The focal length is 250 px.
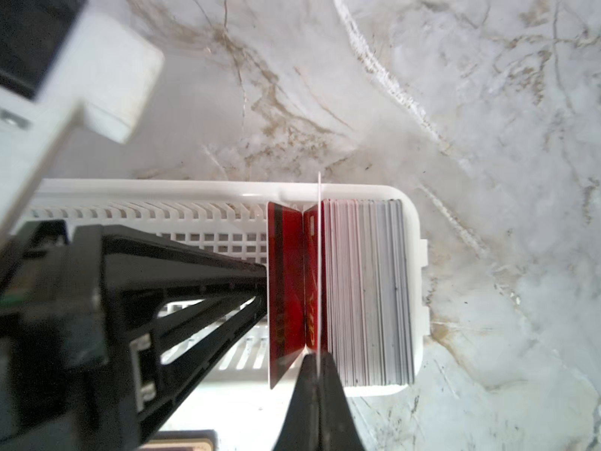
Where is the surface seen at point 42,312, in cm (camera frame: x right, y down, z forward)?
(-6.3, 2.0, 6.7)

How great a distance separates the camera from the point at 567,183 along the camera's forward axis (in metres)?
0.18

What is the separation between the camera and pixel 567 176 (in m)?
0.18

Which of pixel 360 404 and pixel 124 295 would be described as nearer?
pixel 124 295

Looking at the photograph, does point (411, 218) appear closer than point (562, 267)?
Yes

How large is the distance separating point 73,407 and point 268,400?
130 millimetres

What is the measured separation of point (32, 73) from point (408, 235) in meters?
0.14

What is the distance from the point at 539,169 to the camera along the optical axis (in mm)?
179

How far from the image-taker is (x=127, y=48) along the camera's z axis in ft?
0.26

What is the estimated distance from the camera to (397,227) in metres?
0.12

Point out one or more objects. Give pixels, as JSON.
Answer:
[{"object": "white slotted basket", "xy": [197, 190]}]

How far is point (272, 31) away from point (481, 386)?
28.5cm

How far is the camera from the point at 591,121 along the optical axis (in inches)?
7.11

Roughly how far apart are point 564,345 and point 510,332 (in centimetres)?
4.2

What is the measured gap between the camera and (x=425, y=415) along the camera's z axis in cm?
17.1

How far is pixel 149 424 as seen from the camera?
100 mm

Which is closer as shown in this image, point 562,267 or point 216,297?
point 216,297

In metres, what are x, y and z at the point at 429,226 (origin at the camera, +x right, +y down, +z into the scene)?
(0.095, 0.000, 0.179)
